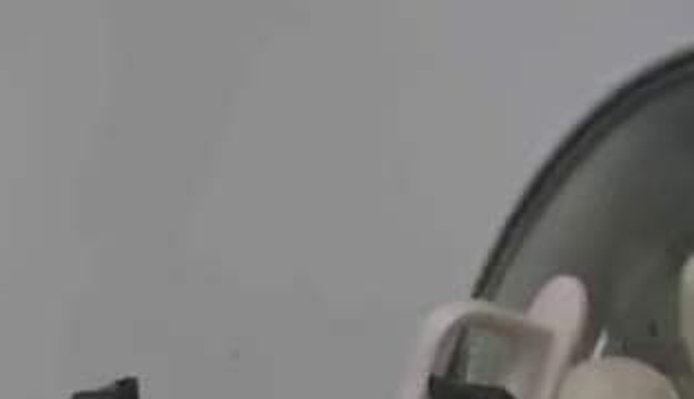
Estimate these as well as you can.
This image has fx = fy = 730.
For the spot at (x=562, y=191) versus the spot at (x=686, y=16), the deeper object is the spot at (x=686, y=16).
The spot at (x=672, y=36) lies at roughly 63.0 cm from the camera.
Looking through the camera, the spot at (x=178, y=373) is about 57.5 cm away.
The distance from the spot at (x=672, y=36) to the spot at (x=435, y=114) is 20.0 cm.
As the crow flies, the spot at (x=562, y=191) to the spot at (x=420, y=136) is 24.2 cm.
